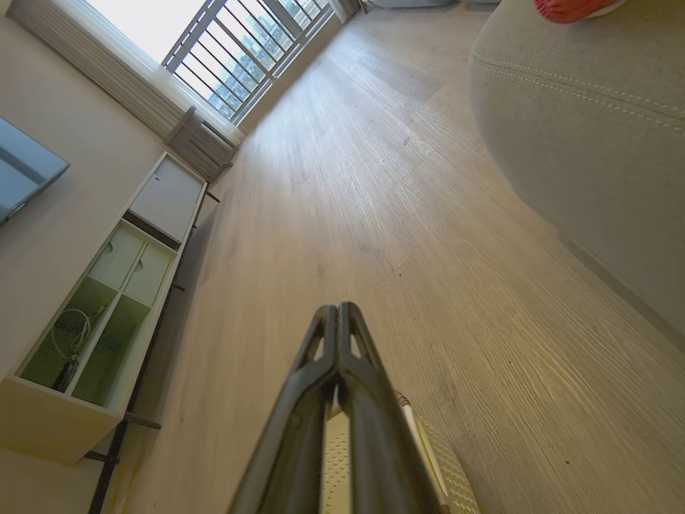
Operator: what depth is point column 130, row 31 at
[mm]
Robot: 3205
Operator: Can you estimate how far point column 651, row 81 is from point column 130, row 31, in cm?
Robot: 423.3
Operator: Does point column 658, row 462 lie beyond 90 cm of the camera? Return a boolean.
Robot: false
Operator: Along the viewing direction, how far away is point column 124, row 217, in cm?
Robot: 175.4
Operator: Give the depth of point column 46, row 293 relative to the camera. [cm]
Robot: 160.0
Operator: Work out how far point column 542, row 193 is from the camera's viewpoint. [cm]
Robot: 35.7
